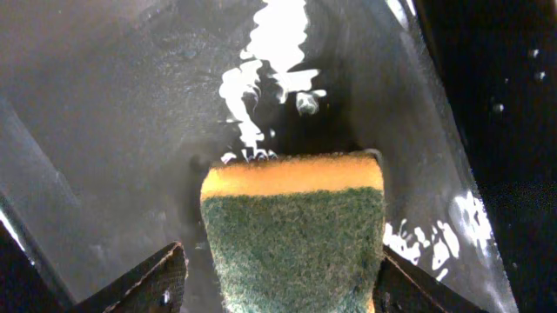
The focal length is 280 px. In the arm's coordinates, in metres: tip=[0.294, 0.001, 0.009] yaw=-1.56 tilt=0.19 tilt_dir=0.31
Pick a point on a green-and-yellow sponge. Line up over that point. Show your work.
Green-and-yellow sponge: pixel (291, 227)
Spot straight below the gripper: (275, 258)
Gap right in the picture ≈ 0.005 m
Gap up in the picture ≈ 0.016 m
Picture right, in the arm's axes = (cos(yaw), sin(yaw)) = (cos(-1.56), sin(-1.56)) = (0.011, -1.000)
Picture up, in the arm's axes = (-sin(yaw), cos(yaw)) = (1.000, 0.011)
Move = gap right × picture right + gap up × picture up = 0.005 × (0.011, -1.000) + 0.016 × (1.000, 0.011) = (0.016, -0.005) m
Goal = tip + move = (0.294, 0.001) + (0.016, -0.005) = (0.310, -0.004) m
Distance to move = √(0.016² + (-0.005)²) = 0.017 m
Lined up before moving (within 0.02 m)? 0.017 < 0.02, so yes
